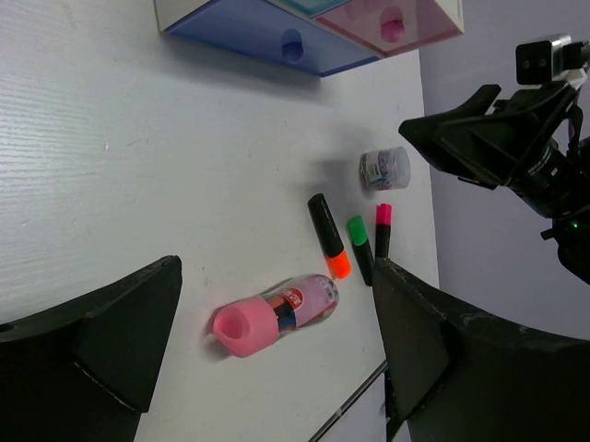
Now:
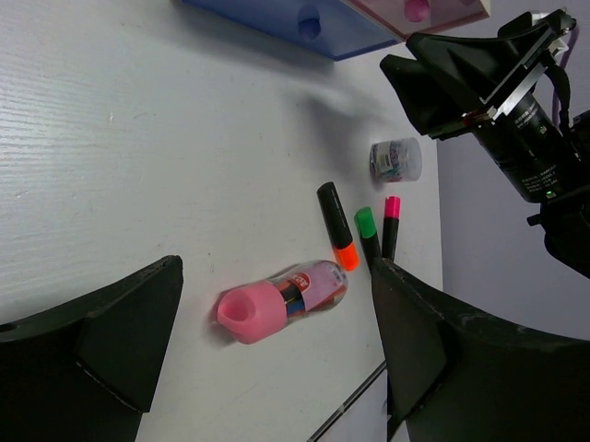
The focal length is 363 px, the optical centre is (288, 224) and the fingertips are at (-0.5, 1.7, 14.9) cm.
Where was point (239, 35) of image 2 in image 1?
[226, 60]
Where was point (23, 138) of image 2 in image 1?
[27, 171]
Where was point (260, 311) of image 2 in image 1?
[253, 327]
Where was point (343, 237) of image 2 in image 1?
[334, 245]
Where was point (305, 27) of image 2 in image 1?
[288, 50]
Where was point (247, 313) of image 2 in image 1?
[241, 329]
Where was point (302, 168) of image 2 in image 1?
[292, 182]
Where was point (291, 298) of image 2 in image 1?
[283, 314]
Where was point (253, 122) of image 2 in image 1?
[243, 142]
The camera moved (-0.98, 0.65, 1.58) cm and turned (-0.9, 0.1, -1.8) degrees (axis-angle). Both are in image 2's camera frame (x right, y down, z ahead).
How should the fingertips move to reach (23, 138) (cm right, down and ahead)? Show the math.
In image 1: (27, 171)
Lens distortion: small
Corrected for the turn = (27, 171) rotated by (0.9, -0.1, 1.8) degrees = (27, 157)
Disparity in y = 157 - 138 = 19 px
Pixels from centre = 157 - 224 = -67 px
Depth = (focal length * move down - pixels from centre * move ahead) / disparity = (363 * 0.65 - (-67) * 1.58) / 19 = (235.95 - (-105.86)) / 19 = 341.81 / 19 = 18.0 cm
Right of the camera: about -13.3 cm
Down from the camera: about -4.3 cm
Offset = (right, down, depth) - fingertips = (-13.3, -4.3, 18.0) - (-0.5, 1.7, 14.9) = (-12.8, -6.0, 3.1) cm
Between the fingers? no
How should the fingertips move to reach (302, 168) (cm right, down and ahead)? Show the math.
In image 1: (292, 182)
Lens distortion: small
Corrected for the turn = (292, 182) rotated by (0.9, -0.1, 1.8) degrees = (293, 176)
Disparity in x = 293 - 302 = -9 px, too small to triangulate
Estimated depth: about 36.8 cm
Right of the camera = (x - centre x) * depth / focal length = (302 - 288) * 36.8 / 363 = 1.4 cm
Down from the camera = (y - centre y) * depth / focal length = (168 - 224) * 36.8 / 363 = -5.7 cm
Offset = (right, down, depth) - fingertips = (1.4, -5.7, 36.8) - (-0.5, 1.7, 14.9) = (1.9, -7.4, 21.9) cm
Between the fingers? no
